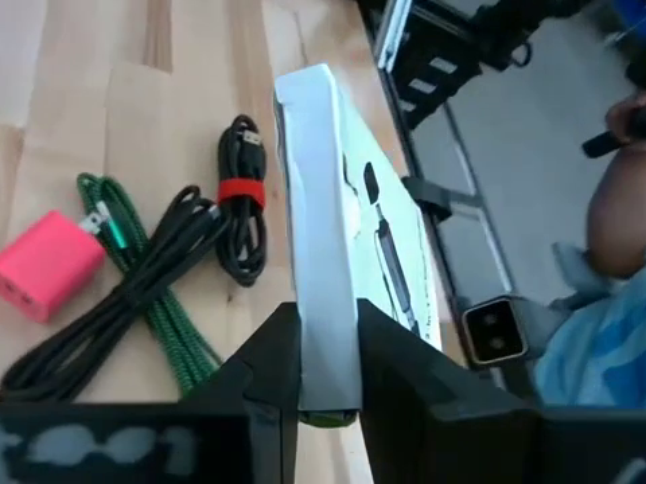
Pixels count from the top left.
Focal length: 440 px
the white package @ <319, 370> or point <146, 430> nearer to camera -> Point <146, 430>.
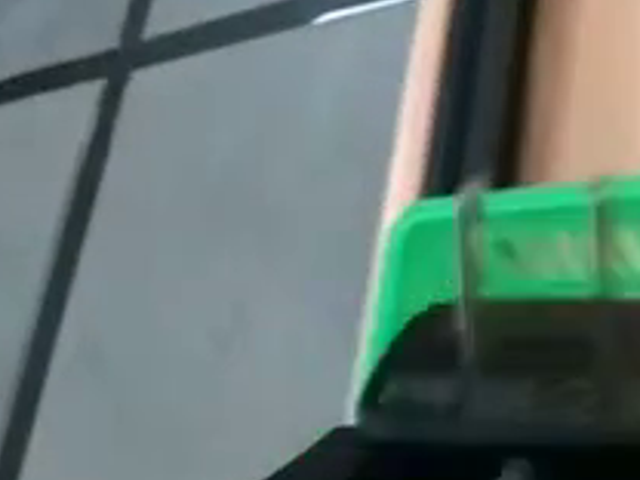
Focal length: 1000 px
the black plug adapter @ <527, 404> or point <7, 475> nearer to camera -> The black plug adapter @ <527, 404>.
